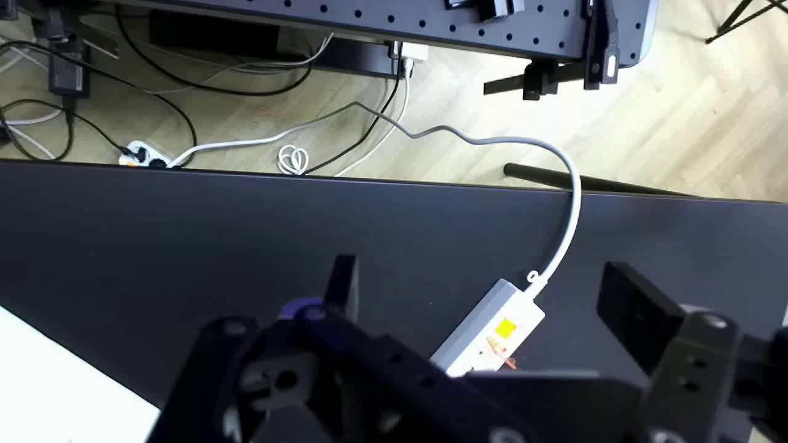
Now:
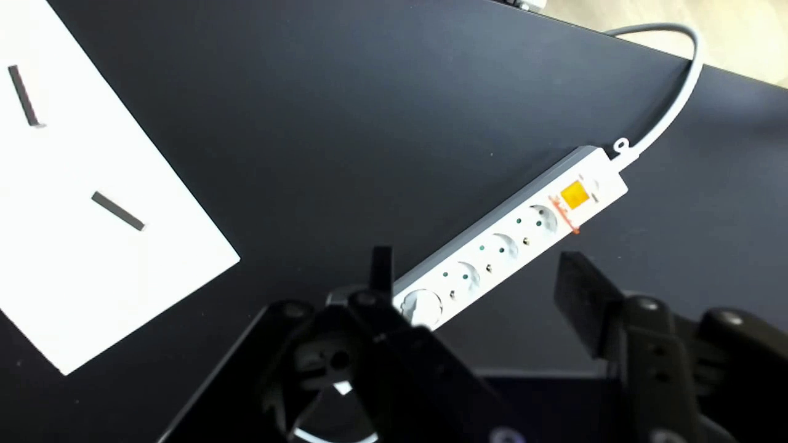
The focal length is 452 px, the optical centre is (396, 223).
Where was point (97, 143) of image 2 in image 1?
[55, 398]
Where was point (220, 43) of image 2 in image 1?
[164, 277]
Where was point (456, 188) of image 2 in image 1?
[406, 339]
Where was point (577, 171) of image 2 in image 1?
[503, 314]
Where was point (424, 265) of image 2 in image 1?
hidden
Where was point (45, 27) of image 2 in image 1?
out of view
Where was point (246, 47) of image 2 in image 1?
[191, 274]
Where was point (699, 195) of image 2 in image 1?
[594, 290]
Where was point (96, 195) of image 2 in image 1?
out of view
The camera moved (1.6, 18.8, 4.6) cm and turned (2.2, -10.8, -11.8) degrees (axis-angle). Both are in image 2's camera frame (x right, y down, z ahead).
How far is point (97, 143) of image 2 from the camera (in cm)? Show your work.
In image 1: (55, 398)
Lens distortion: small
Corrected for the turn = (55, 398) rotated by (-2.2, 10.8, 11.8) degrees = (144, 338)
Disparity in y = 338 - 143 = 195 px
Pixels from centre = 338 - 223 = 115 px
Depth = (focal length × move down - pixels from centre × move ahead) / disparity = (452 × 18.8 - 115 × 4.6) / 195 = (8497.6 - 529) / 195 = 7968.6 / 195 = 40.9 cm
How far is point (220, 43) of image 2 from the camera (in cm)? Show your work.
In image 1: (164, 277)
Lens distortion: small
Corrected for the turn = (164, 277) rotated by (-2.2, 10.8, 11.8) degrees = (255, 253)
Disparity in y = 253 - 43 = 210 px
Pixels from centre = 253 - 223 = 30 px
Depth = (focal length × move down - pixels from centre × move ahead) / disparity = (452 × 18.8 - 30 × 4.6) / 210 = (8497.6 - 138) / 210 = 8359.6 / 210 = 39.8 cm
